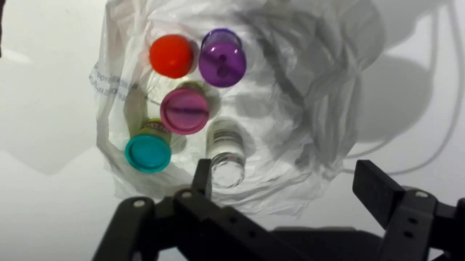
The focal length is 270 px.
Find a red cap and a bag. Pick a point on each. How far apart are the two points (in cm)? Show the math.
Red cap: pixel (172, 54), depth ≈ 26.2 cm
Bag: pixel (314, 39), depth ≈ 26.6 cm
Difference across the image ≈ 14.2 cm
Depth difference = 26.6 − 26.2 = 0.4 cm
Straight-line distance = √(difference across the image² + depth difference²) = √(14.2² + 0.4²) = 14.2 cm
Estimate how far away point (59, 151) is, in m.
0.370
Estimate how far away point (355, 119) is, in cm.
31.1
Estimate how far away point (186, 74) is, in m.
0.283
